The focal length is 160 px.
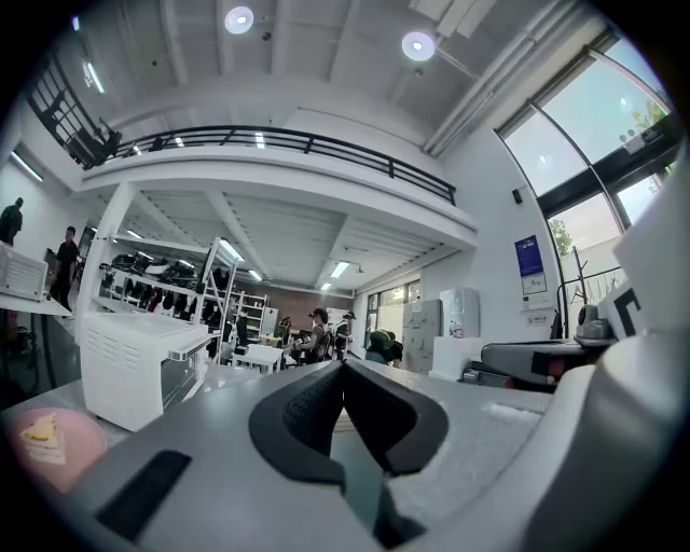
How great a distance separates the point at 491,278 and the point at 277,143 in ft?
11.80

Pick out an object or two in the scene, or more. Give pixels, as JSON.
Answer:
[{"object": "stiff hinged door", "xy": [178, 371]}]

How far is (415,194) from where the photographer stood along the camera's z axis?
1809mm

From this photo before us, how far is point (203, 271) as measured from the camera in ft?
4.08

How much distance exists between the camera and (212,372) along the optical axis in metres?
0.67

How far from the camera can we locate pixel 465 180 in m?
2.28

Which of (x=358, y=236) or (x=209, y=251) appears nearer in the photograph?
(x=209, y=251)

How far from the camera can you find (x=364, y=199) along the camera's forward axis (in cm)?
170.5

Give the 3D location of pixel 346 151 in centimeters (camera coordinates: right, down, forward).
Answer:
(5.1, -190.2, 209.2)

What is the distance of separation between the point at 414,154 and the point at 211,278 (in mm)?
3948

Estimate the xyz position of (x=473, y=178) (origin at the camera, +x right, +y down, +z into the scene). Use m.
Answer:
(2.237, -1.714, 2.103)

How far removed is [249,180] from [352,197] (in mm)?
1117

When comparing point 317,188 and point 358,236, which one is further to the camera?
point 358,236

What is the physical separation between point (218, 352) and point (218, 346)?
0.07 metres

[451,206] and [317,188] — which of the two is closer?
[317,188]

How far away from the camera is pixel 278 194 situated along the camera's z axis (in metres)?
1.64

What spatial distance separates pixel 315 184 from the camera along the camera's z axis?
159.8 cm

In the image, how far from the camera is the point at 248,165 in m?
1.47
